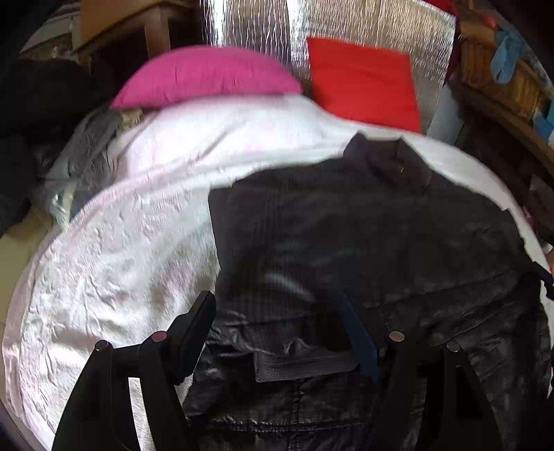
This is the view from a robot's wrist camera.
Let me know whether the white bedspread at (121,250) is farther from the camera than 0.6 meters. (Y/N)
N

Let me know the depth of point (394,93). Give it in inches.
Approximately 19.9 inches

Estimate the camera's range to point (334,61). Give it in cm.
Approximately 51.3 centimeters

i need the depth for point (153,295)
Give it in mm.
Approximately 221 millimeters

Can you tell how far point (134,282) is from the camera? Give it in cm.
Approximately 23.0 centimeters

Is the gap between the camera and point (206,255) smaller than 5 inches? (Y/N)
N

